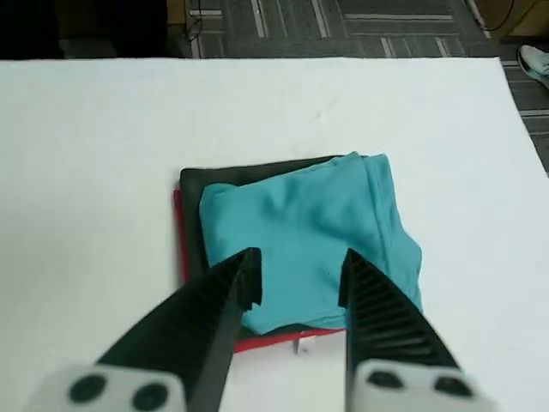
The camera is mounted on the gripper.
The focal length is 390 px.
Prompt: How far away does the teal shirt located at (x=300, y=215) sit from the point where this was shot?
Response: ~299 millimeters

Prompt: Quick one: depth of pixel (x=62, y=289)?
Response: ~313 millimeters

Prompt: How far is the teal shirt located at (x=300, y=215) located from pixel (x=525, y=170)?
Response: ~289 millimeters

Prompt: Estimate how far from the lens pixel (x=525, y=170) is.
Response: ~429 millimeters

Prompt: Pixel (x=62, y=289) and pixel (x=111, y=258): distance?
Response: ~43 millimeters

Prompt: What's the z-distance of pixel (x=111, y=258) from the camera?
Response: ~327 millimeters

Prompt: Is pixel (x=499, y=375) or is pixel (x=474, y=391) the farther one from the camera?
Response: pixel (x=499, y=375)

